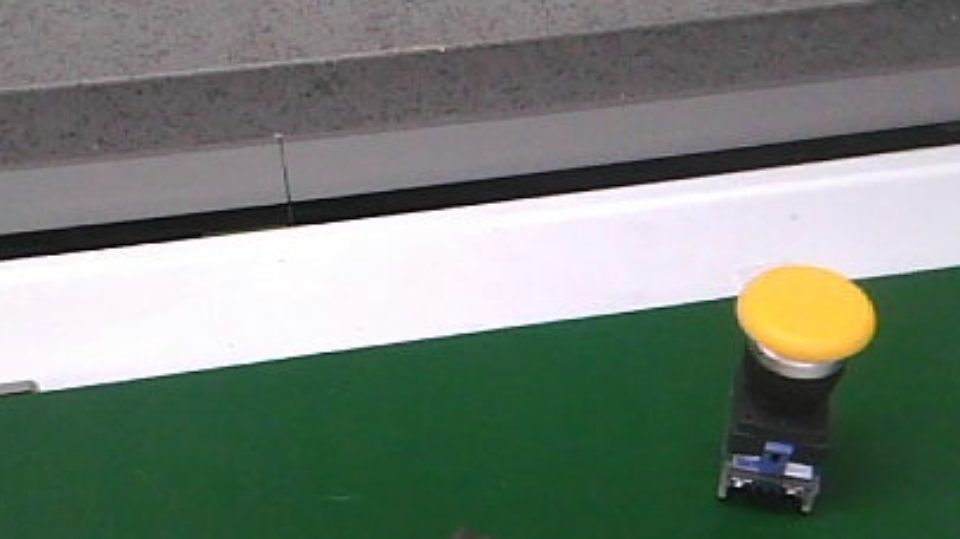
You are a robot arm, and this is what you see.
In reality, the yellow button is 3.7 centimetres wide.
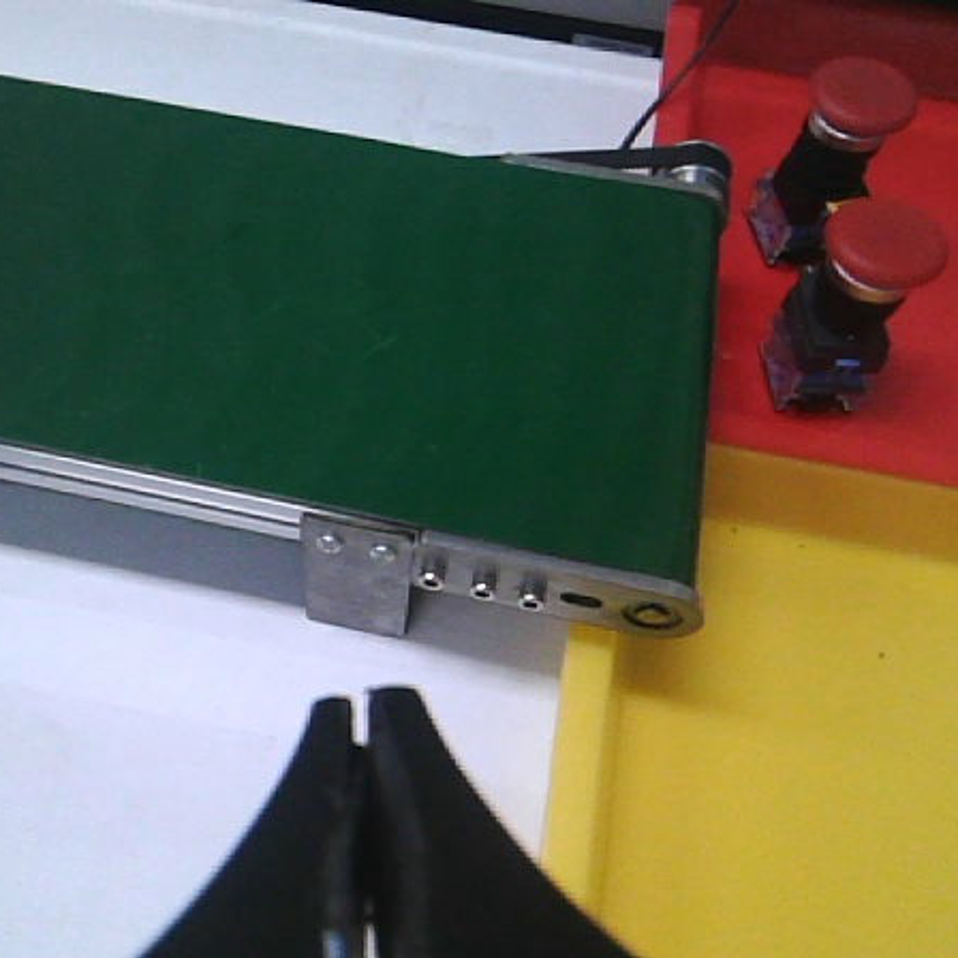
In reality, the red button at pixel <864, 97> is 3.6 centimetres wide.
